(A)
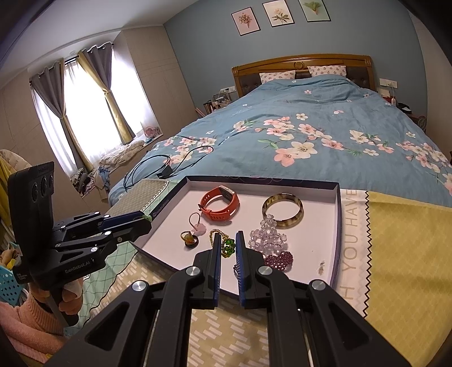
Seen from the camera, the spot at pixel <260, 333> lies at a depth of 13.2 cm.
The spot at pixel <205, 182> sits 35.2 cm from the camera.
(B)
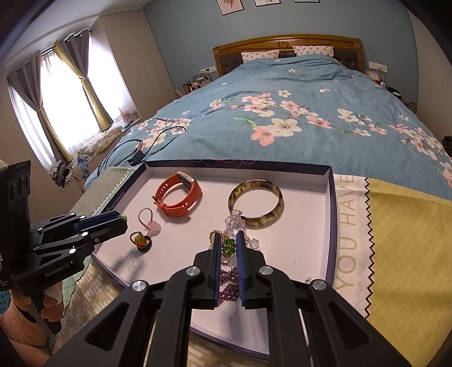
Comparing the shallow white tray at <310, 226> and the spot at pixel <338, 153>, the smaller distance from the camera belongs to the shallow white tray at <310, 226>.
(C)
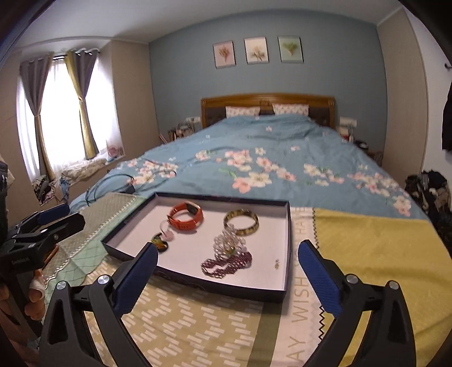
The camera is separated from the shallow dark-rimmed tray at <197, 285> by 19.1 cm.
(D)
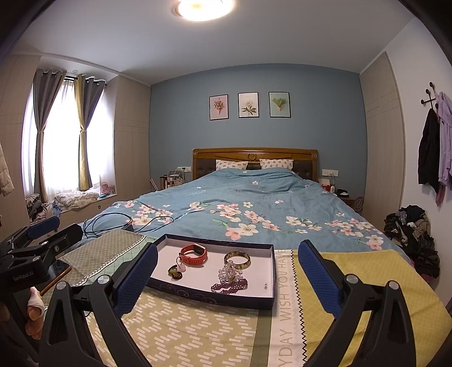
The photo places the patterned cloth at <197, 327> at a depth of 20.6 cm.
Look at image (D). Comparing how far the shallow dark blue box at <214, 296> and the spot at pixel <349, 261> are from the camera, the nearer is the shallow dark blue box at <214, 296>.
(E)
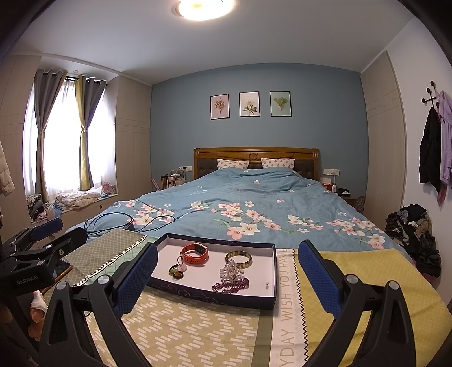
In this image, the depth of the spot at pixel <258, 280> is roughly 31.6 cm.
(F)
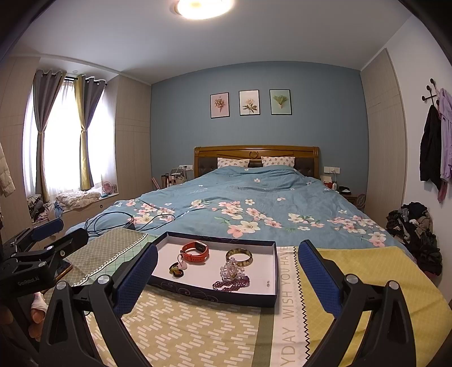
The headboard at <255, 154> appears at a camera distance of 231.4 cm.
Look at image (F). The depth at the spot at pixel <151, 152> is 289.1 cm.
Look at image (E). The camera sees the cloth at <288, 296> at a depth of 26.3 cm.
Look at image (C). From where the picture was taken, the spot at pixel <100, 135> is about 202.2 cm away.
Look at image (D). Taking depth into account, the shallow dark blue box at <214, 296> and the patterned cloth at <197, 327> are 6.3 cm apart.
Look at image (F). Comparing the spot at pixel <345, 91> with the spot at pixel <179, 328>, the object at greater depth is the spot at pixel <345, 91>.
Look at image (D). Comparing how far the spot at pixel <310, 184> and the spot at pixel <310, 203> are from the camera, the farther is the spot at pixel <310, 184>.
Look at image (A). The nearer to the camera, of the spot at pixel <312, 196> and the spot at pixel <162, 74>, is the spot at pixel <312, 196>.
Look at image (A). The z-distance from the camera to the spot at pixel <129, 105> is 206.5 cm.
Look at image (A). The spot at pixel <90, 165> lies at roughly 174.9 cm from the camera.
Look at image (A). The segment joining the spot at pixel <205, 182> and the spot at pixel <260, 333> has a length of 28.6 cm.
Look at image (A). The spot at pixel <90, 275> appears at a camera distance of 24.7 cm.
